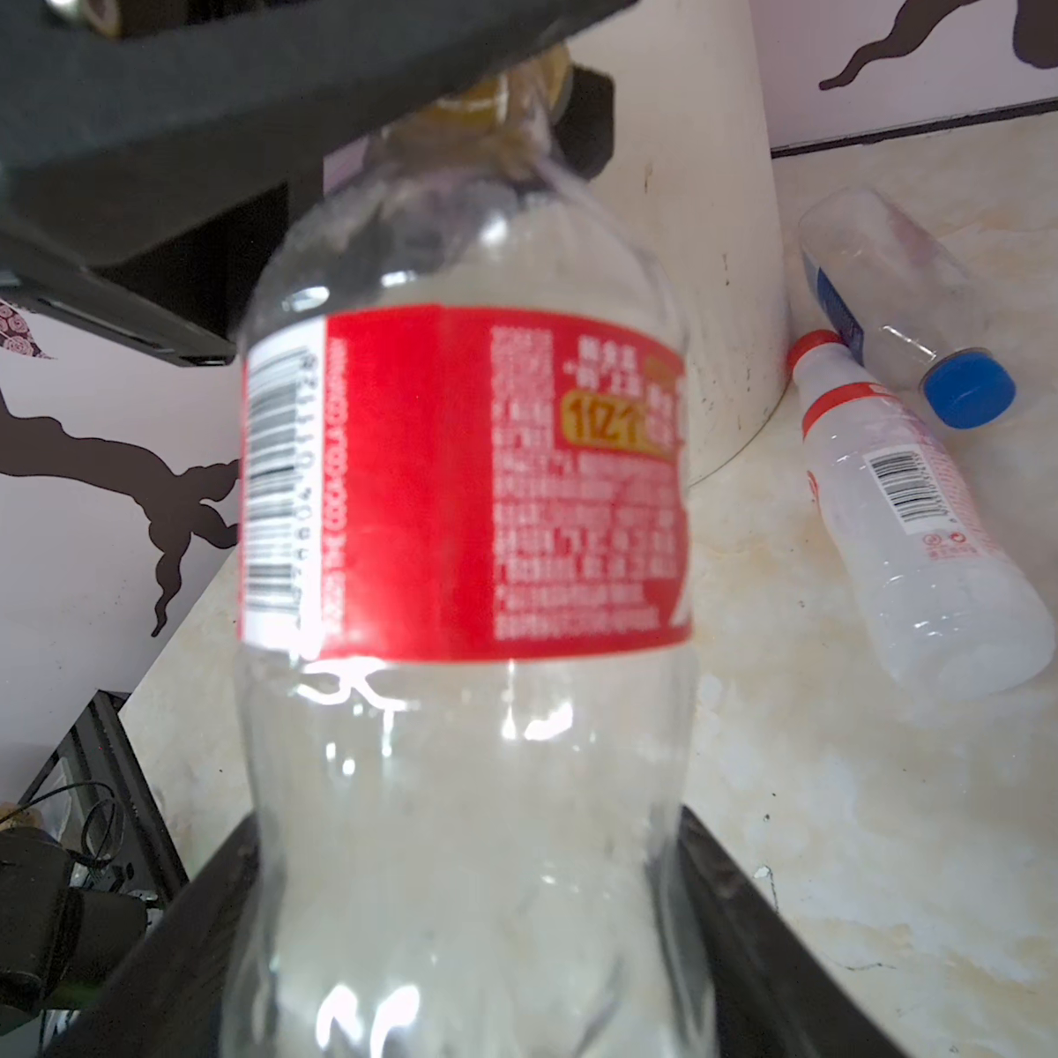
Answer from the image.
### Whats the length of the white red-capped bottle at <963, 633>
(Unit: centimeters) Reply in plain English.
It's 19 cm long.

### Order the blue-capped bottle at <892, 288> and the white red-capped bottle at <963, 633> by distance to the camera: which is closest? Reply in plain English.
Closer: the white red-capped bottle

